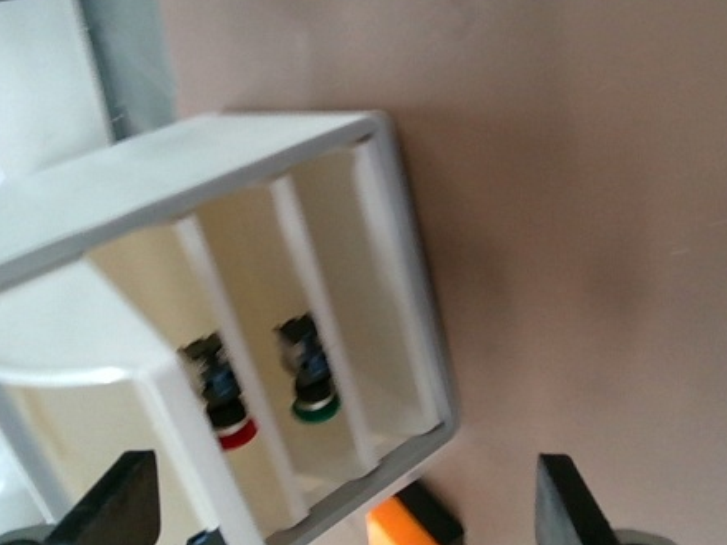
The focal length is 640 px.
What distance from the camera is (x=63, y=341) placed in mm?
286

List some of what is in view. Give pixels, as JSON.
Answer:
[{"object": "cabinet", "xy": [184, 157]}]

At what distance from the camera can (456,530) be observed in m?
0.63

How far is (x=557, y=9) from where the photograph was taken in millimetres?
299

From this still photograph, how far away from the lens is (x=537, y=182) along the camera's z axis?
0.36 metres

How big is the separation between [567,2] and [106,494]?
0.914 ft

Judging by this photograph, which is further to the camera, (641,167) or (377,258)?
(377,258)

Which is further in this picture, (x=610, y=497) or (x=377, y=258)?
(x=377, y=258)

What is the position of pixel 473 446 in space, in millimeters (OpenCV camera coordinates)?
(93, 146, 541)

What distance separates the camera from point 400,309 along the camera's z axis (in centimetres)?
50.1

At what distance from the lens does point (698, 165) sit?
271mm

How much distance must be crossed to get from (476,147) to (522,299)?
0.10m

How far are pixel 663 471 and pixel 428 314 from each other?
0.20 metres

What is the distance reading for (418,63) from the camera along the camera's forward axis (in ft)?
1.32

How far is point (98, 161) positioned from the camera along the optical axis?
1.851 feet

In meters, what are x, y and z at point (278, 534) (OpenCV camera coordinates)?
(-0.063, 0.194, 0.485)

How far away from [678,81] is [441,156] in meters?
0.18

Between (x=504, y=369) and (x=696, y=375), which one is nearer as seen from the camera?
(x=696, y=375)
